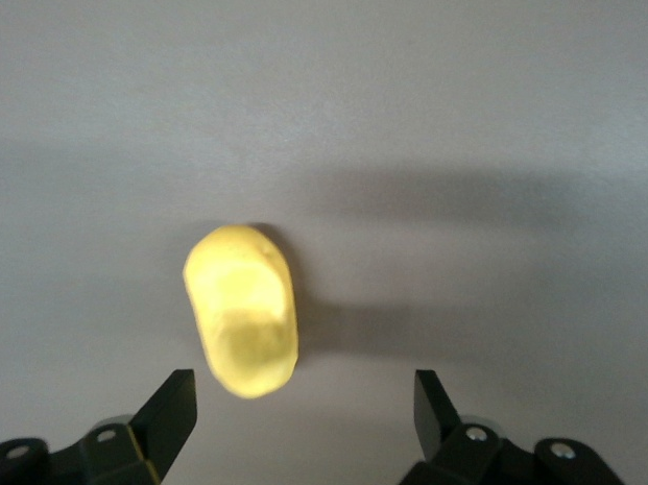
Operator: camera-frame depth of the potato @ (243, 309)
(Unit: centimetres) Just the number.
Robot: 19.8
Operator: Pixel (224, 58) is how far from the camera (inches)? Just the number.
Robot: 8.8
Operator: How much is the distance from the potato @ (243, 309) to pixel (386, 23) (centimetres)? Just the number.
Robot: 16.5
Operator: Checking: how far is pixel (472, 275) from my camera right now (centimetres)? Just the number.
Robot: 23.1
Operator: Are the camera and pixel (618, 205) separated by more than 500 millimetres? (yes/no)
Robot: no
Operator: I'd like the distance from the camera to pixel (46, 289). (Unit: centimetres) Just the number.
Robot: 25.9
